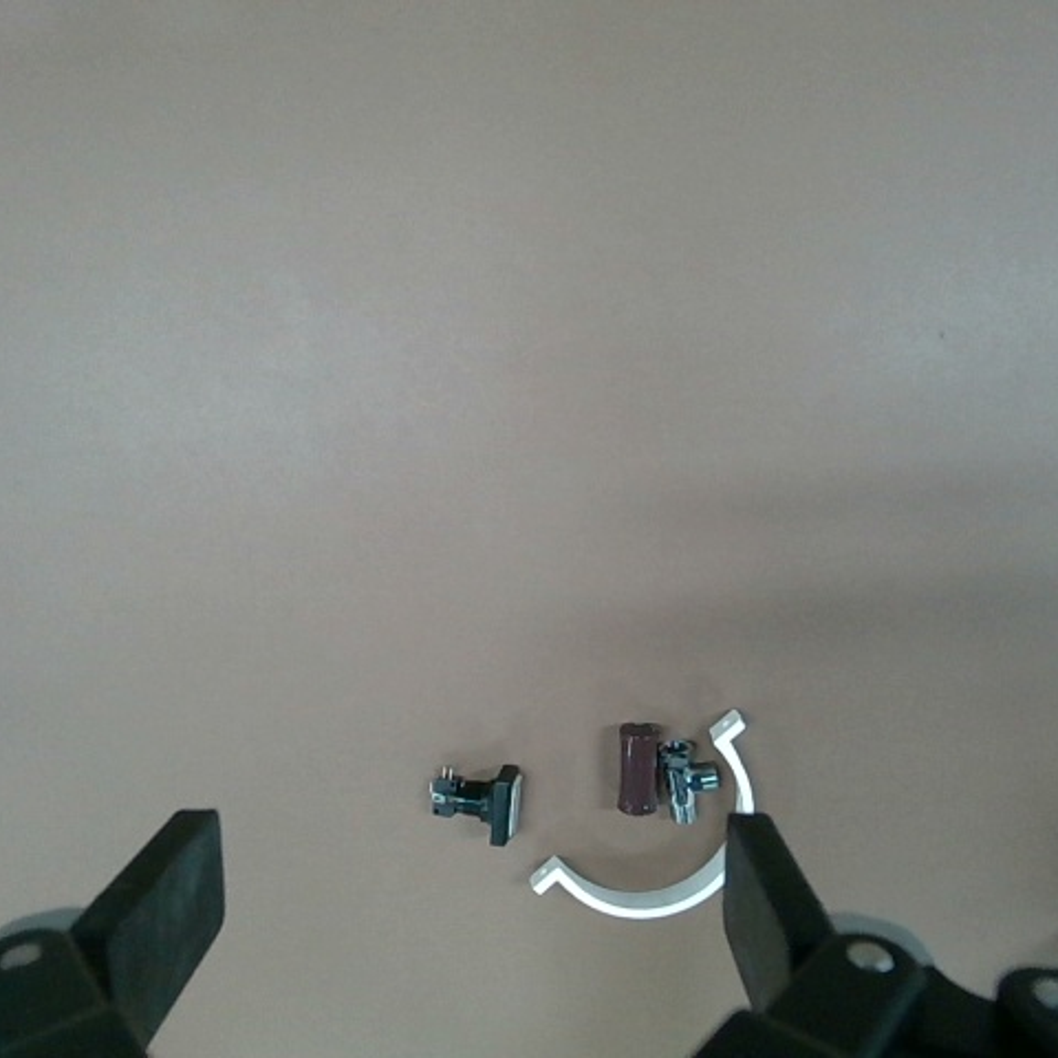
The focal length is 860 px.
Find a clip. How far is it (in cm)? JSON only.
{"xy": [479, 796], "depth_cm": 62.6}
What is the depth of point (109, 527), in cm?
61.9
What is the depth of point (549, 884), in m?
0.640
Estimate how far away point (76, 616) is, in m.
0.628
